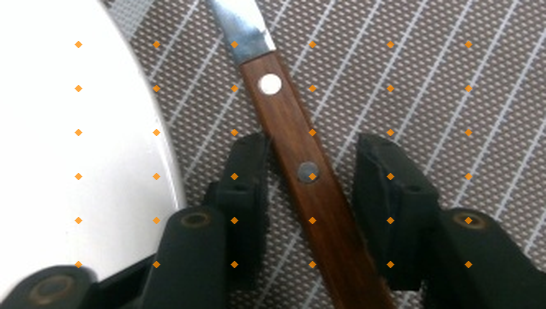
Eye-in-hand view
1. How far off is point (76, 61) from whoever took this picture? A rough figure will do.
8 centimetres
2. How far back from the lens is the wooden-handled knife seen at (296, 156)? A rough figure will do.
9 centimetres
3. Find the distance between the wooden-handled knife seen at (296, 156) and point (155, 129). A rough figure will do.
4 centimetres
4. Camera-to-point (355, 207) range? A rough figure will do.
9 centimetres
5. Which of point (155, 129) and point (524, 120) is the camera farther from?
point (524, 120)
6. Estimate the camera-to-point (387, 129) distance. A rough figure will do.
11 centimetres
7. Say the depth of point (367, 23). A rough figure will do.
11 centimetres
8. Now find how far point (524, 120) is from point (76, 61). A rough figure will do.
13 centimetres
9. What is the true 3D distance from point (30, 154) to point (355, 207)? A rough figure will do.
9 centimetres
